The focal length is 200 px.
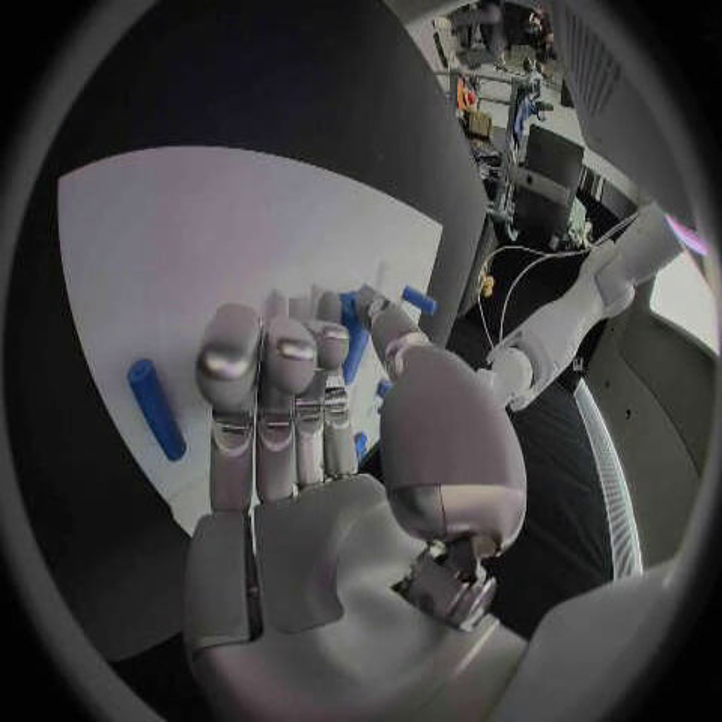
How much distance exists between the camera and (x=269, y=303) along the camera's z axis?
0.118m

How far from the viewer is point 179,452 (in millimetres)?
86

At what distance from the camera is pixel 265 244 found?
100mm

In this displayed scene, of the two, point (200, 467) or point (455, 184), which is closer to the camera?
point (200, 467)

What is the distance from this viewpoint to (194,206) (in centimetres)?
6.5

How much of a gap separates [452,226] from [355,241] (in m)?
0.255

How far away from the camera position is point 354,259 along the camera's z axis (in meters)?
0.157

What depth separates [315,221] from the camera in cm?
11.7

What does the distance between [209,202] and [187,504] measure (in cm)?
17.5

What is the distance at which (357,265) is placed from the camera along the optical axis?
0.162 meters

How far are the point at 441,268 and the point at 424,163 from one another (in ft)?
0.610

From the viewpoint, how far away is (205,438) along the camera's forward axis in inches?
4.53

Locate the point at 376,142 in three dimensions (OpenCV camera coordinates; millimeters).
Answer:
(17, -136, 123)

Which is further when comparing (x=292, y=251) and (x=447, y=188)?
(x=447, y=188)

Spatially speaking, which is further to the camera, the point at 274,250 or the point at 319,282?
the point at 319,282

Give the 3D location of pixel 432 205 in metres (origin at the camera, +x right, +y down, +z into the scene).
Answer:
(0.100, -0.161, 0.223)

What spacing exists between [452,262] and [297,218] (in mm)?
373

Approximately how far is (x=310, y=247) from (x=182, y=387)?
105 millimetres

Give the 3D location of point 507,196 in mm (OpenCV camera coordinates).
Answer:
(866, -747, 816)

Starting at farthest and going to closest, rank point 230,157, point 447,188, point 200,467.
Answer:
point 447,188 → point 200,467 → point 230,157

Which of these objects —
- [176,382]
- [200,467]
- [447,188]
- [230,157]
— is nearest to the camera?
[230,157]

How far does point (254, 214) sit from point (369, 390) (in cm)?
23.2

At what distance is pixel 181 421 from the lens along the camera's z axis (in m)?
0.097
